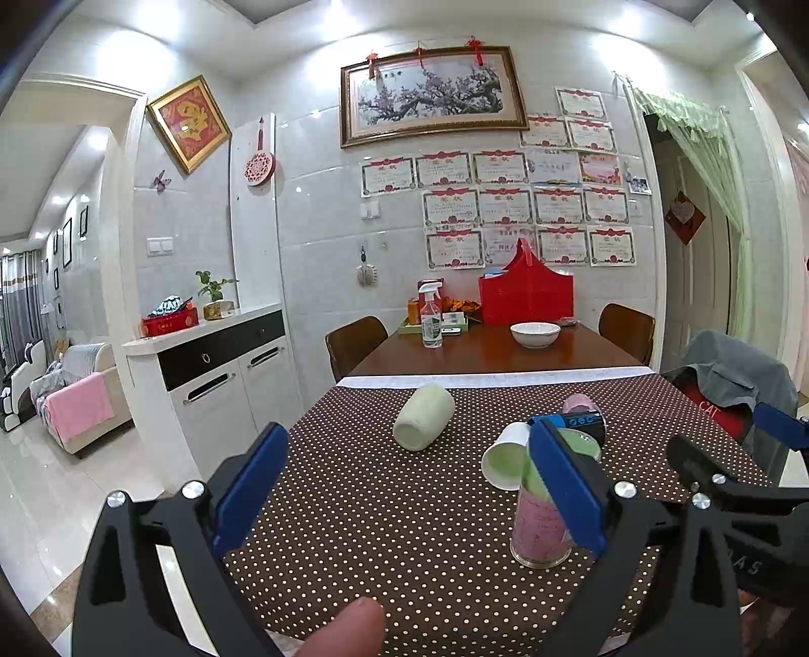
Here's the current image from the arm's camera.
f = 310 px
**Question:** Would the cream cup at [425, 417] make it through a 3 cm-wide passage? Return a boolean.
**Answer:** False

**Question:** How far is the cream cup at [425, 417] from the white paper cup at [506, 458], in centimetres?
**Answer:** 14.2

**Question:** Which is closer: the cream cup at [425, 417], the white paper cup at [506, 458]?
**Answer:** white paper cup

